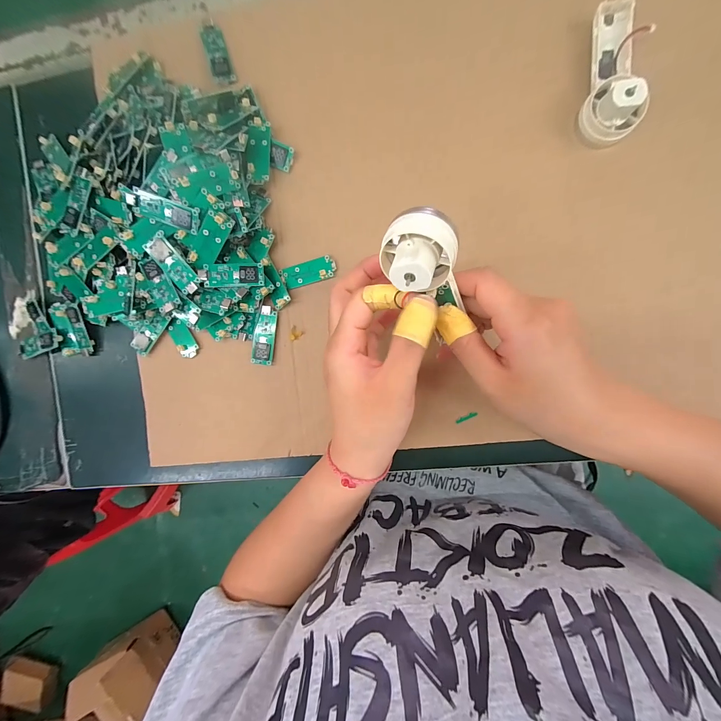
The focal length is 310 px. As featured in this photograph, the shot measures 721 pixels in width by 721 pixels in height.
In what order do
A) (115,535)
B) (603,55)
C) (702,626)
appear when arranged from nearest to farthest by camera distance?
(702,626) < (603,55) < (115,535)

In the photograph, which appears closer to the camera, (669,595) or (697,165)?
(669,595)

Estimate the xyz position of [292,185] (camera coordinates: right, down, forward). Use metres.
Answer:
(-0.059, -0.153, 0.275)

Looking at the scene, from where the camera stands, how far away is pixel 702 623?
0.15 m

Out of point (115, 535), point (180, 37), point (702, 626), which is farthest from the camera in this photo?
point (115, 535)

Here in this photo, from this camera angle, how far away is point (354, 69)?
262 mm

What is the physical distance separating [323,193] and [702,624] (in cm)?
35.9

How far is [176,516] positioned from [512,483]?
1148mm

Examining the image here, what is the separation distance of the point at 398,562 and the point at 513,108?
13.90 inches

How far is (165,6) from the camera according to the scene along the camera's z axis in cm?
28.1

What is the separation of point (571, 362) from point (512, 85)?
9.38 inches

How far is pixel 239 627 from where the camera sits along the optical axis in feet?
0.76

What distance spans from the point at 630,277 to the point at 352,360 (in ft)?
0.79

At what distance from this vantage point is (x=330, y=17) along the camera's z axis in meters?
0.26

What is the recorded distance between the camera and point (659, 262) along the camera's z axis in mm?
247

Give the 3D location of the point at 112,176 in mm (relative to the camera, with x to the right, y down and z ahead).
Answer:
(-194, -145, 247)

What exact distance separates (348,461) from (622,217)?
0.28m

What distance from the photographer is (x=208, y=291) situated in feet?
0.88

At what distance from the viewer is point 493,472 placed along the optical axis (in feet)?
0.99

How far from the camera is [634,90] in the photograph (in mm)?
212

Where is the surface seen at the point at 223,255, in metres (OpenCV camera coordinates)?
(-0.117, -0.090, 0.269)

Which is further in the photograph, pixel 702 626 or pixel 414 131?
pixel 414 131
